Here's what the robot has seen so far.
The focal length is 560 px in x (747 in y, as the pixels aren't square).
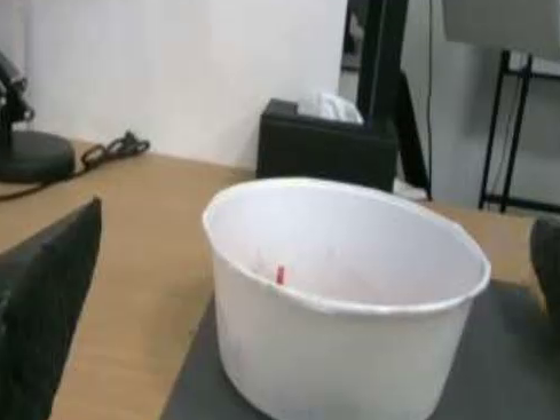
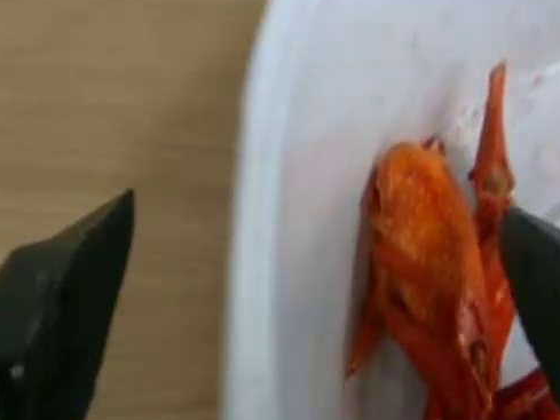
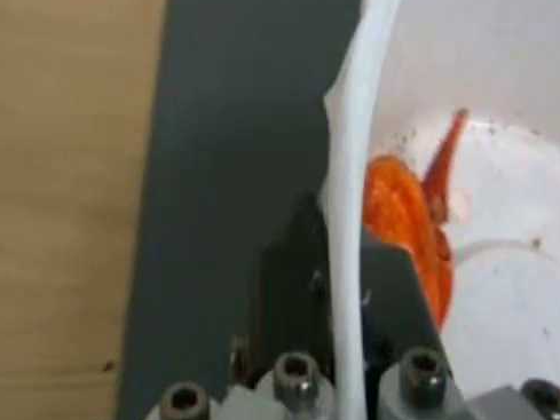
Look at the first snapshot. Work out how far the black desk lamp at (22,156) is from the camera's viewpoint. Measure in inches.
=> 30.6
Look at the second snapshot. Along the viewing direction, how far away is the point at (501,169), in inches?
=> 6.7
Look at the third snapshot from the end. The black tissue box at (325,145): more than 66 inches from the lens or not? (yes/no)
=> No.
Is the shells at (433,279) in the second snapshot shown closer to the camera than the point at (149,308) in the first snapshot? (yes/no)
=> Yes.
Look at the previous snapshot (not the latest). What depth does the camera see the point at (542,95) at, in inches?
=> 7.7
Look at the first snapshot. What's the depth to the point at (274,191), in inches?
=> 21.4
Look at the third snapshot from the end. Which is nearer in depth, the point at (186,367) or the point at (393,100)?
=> point at (186,367)
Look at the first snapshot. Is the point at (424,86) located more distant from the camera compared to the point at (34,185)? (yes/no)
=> Yes.
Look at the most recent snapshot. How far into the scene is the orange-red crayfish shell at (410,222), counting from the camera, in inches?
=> 8.0
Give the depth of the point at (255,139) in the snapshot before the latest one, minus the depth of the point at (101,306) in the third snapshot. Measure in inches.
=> -5.0
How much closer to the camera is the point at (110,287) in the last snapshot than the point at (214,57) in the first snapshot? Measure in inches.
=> 26.6
